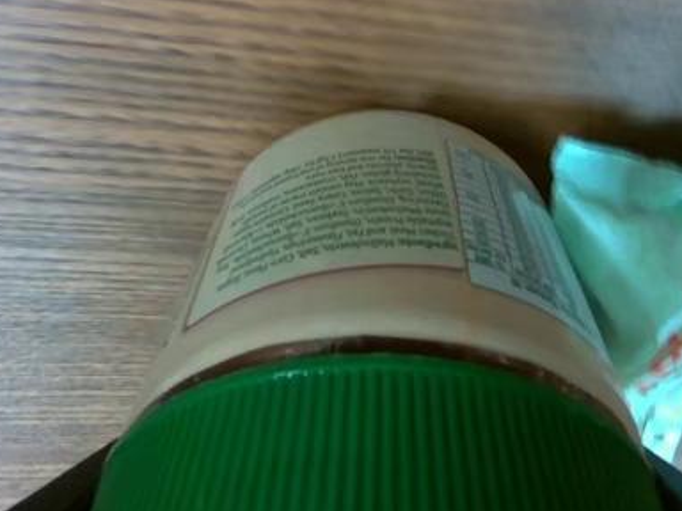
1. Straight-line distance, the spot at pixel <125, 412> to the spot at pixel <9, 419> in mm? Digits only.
27
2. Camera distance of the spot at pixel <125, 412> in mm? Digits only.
150
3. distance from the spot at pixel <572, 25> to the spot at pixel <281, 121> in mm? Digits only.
63
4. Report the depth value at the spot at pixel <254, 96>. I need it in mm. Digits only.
115
